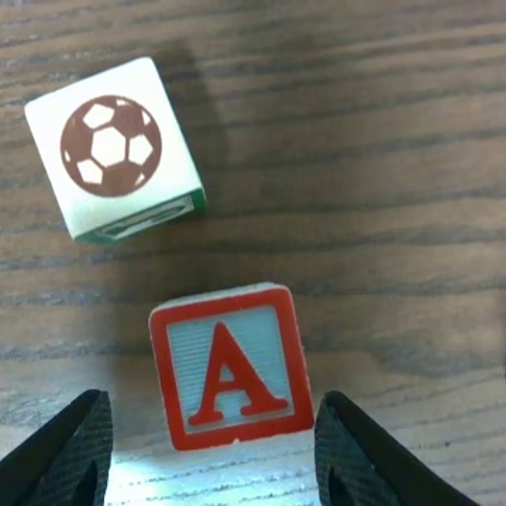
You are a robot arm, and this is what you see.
The end effector points straight at the block near (230, 368) after shifting 5 millimetres to the right and 11 millimetres up.
From the lens, the block near (230, 368) is about 92 millimetres away.
